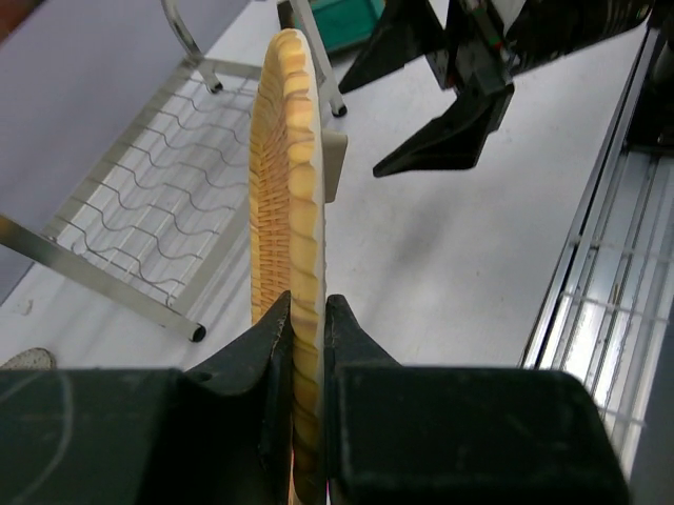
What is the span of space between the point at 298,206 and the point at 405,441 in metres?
0.087

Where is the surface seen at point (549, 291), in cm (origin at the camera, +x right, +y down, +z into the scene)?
(22.8, 3.7, 42.5)

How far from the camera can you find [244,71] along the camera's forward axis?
2.072 ft

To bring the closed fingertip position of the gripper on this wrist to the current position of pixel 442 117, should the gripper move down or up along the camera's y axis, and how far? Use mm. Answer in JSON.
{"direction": "up", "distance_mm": 112}

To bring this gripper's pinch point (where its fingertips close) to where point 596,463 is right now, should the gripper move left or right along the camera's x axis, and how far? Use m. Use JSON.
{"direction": "right", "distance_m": 0.025}

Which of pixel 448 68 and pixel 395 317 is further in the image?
pixel 395 317

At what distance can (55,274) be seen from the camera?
63.6 cm

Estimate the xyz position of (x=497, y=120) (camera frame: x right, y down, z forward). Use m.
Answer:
(0.109, -0.088, 0.266)

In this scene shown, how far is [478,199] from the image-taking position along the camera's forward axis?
1.624 ft

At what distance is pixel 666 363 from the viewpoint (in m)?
0.372

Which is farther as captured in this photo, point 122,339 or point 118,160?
point 118,160

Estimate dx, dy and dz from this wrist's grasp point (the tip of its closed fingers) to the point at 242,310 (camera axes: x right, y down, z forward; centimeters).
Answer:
(-10.2, 5.1, 36.6)

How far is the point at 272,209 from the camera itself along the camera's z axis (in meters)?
0.214

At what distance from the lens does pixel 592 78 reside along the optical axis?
52.7cm

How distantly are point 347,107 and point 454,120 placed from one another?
1.248 ft

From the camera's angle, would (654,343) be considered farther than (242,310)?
No

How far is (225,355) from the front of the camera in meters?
0.089

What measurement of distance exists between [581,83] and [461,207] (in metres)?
0.237

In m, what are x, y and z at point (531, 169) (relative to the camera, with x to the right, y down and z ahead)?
(0.243, -0.104, 0.493)

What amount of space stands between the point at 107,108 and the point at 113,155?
0.431 feet

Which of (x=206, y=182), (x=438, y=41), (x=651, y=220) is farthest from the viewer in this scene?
(x=206, y=182)

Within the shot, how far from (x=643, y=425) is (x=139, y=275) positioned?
1.977 ft

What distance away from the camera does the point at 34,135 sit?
627 millimetres

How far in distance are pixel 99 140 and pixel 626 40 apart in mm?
815

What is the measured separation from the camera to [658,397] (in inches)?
14.26

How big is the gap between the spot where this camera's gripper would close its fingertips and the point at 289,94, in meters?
0.071

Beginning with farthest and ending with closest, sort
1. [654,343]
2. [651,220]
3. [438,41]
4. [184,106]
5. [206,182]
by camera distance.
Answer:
[184,106], [206,182], [651,220], [654,343], [438,41]
